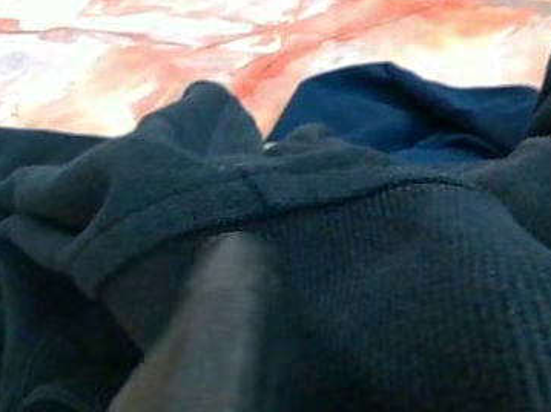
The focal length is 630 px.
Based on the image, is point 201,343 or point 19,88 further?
point 19,88

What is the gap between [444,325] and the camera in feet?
0.250

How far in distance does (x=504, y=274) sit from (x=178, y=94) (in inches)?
11.39

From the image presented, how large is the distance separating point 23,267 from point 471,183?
0.348 feet

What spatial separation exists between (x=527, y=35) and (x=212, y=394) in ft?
1.260

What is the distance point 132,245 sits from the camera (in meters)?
0.114

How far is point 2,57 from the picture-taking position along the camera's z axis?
397mm

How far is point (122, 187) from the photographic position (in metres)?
0.122

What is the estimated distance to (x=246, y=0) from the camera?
0.454 m

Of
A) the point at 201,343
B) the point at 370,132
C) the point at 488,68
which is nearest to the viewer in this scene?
the point at 201,343

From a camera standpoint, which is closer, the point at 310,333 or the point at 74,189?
the point at 310,333

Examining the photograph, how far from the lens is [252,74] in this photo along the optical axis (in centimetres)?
35.9

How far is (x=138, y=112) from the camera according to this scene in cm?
33.0

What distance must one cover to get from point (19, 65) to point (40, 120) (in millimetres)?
77

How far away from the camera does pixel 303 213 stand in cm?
10.9

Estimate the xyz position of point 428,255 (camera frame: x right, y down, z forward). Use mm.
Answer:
(23, 7, 90)

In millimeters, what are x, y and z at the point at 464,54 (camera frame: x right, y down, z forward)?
(114, -92, 369)

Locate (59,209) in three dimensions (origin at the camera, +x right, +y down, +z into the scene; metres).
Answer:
(-0.047, 0.001, 0.140)

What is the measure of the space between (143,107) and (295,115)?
89 mm

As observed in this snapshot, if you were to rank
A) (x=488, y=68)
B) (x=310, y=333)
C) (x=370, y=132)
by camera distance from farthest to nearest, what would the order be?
1. (x=488, y=68)
2. (x=370, y=132)
3. (x=310, y=333)

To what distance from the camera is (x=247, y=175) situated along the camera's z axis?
11.7 centimetres

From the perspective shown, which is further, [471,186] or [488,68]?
[488,68]

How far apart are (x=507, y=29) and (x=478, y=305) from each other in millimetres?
367
